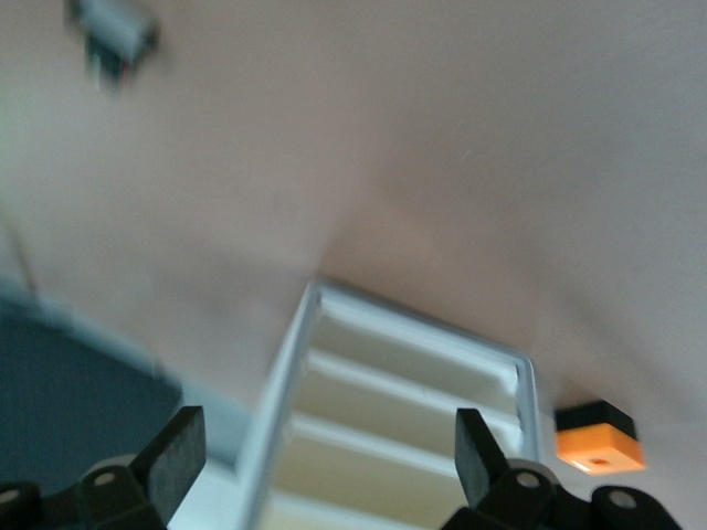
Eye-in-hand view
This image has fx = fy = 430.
Q: How much reach is still needed along the approach axis to get level with the drawer fronts seen at [409, 398]?
A: The drawer fronts seen at [409, 398]: 0.280 metres.
Q: Which way should I jog the tool to line it up with the drawer fronts seen at [409, 398], left or right?
A: Confirmed: right.
